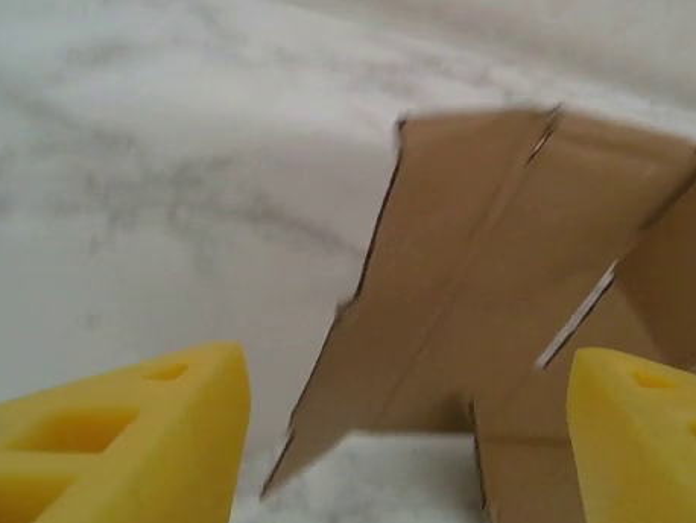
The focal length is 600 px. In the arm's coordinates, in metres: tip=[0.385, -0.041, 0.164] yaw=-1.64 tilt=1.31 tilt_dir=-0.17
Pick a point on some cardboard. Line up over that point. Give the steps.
Cardboard: at (540, 234)
Going straight down, the gripper lands: below the image
Error right in the image ≈ 0.050 m
Error up in the image ≈ 0.068 m
Image right, in the arm's axes = (cos(yaw), sin(yaw)) = (cos(-1.64), sin(-1.64)) = (-0.069, -0.998)
Image up, in the arm's axes = (-sin(yaw), cos(yaw)) = (0.998, -0.069)
Move = error right × image right + error up × image up = 0.050 × (-0.069, -0.998) + 0.068 × (0.998, -0.069) = (0.064, -0.055) m
Goal = tip + move = (0.385, -0.041) + (0.064, -0.055) = (0.449, -0.096) m
Distance to move = √(0.064² + (-0.055)²) = 0.084 m
Lined up before the move (within 0.02 m)? 0.084 ≥ 0.02, so no
